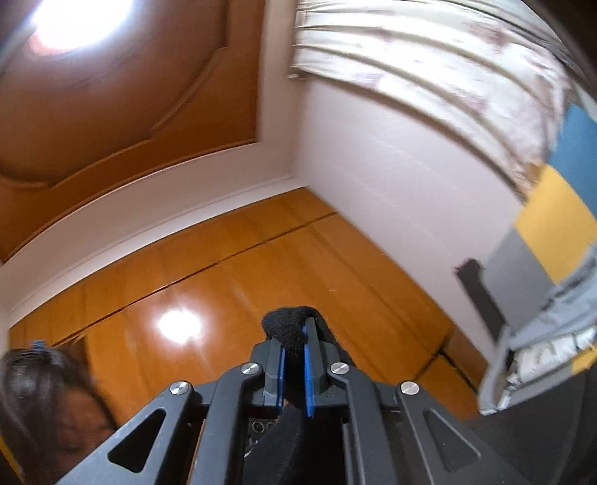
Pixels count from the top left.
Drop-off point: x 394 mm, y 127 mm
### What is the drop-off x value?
The drop-off x value is 394 mm.

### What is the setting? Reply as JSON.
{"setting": "indoor room"}

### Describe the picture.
A tilted indoor view shows a gripper holding something dark and fuzzy, with glossy wood panelling, a pale wall, a fabric blind and part of a person's dark-haired head at the lower left.

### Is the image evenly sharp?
No, parts of it are blurry, including the lower left and the right side.

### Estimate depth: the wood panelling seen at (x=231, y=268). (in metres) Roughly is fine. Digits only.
1.5

